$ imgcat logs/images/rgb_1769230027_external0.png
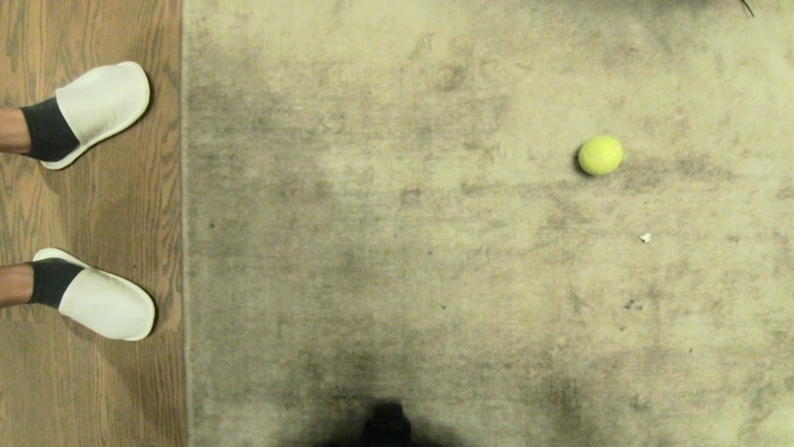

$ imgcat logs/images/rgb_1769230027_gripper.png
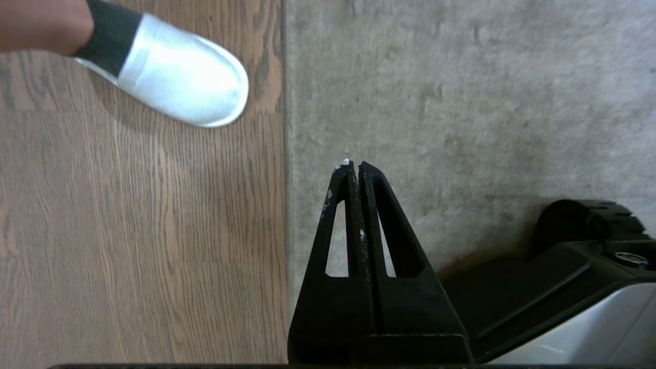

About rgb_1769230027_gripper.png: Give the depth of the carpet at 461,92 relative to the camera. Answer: Approximately 44.9 cm.
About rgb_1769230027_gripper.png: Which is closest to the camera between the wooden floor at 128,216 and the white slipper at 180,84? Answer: The white slipper.
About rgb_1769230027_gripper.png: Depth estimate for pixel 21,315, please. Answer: Approximately 54.9 cm.
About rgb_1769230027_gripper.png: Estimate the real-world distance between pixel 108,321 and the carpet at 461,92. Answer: Approximately 66.0 cm.
